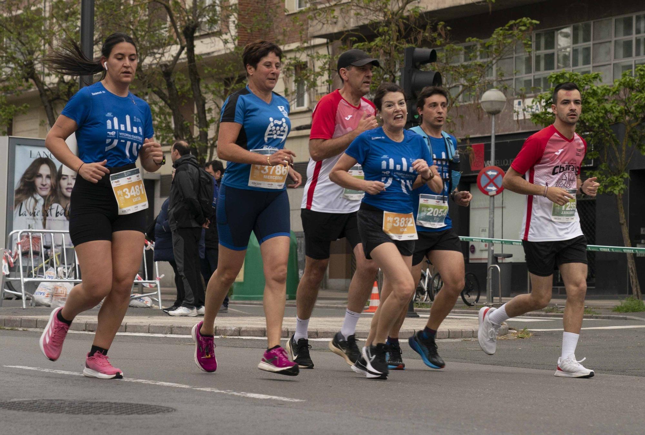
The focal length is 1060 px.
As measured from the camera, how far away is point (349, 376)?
7.22 meters

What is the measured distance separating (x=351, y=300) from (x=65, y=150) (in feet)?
7.83

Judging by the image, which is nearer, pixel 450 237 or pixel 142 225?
pixel 142 225

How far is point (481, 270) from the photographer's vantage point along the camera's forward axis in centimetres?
2847

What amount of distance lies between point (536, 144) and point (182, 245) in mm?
6933

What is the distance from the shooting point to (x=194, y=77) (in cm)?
2705

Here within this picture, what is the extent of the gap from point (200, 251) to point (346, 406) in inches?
365

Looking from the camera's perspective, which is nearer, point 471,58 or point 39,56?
point 471,58

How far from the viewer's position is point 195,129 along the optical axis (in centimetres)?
3653

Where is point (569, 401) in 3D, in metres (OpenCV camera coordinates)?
(1.41, 1.05, 6.04)

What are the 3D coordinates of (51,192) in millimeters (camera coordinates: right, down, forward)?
(-4709, -437, 18312)

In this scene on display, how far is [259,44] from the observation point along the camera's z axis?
7.11 meters

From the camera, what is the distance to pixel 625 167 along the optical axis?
21.8m

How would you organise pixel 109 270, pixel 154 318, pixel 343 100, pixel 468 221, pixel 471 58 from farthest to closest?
1. pixel 468 221
2. pixel 471 58
3. pixel 154 318
4. pixel 343 100
5. pixel 109 270

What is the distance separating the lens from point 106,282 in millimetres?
6512

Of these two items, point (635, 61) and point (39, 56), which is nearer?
point (635, 61)

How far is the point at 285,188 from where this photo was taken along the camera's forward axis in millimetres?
6887

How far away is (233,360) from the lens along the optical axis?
835cm

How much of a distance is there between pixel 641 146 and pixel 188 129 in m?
11.7

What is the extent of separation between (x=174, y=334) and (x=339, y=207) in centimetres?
452

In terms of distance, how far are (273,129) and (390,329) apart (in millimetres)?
1551

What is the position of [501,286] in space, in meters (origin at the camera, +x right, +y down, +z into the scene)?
(3.72, 1.44, 22.00)

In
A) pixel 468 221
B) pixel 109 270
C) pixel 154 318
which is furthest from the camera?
pixel 468 221
